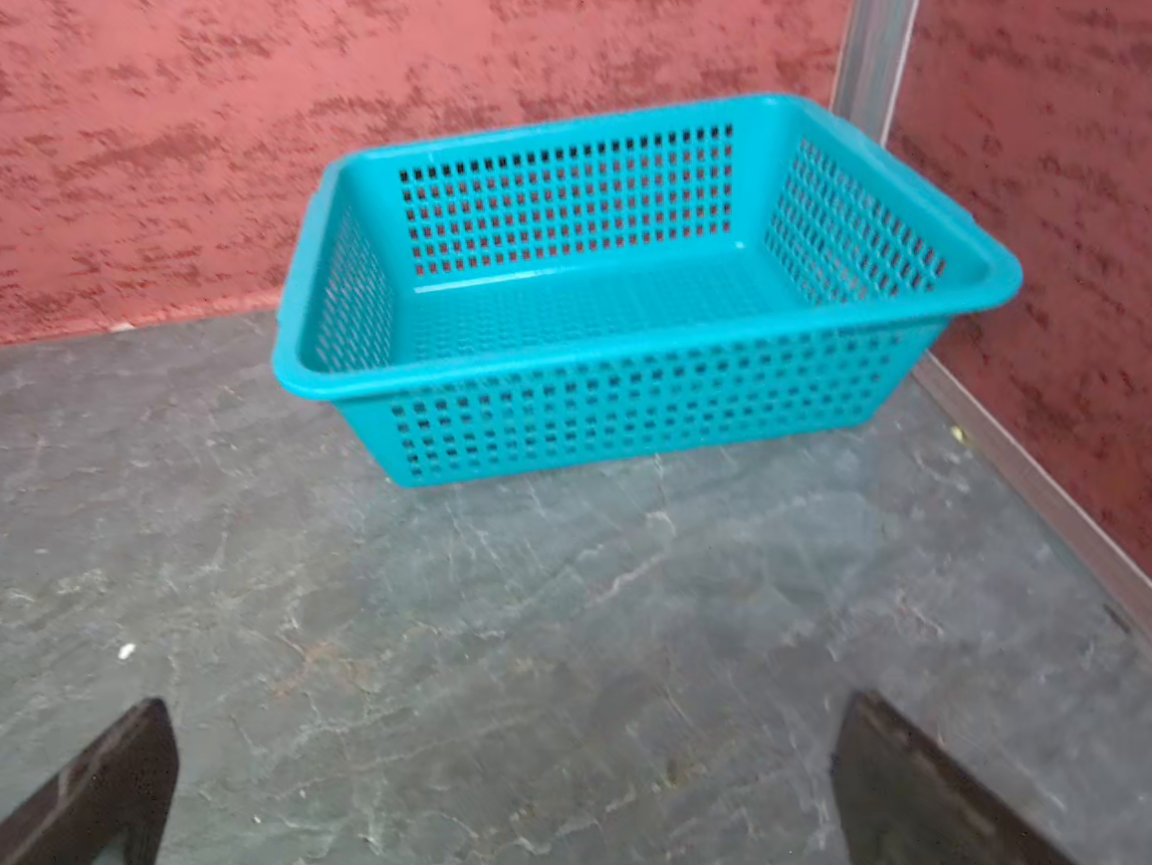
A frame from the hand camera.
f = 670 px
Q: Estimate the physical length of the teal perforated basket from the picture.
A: 349 millimetres.
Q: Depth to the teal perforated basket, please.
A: 511 millimetres.
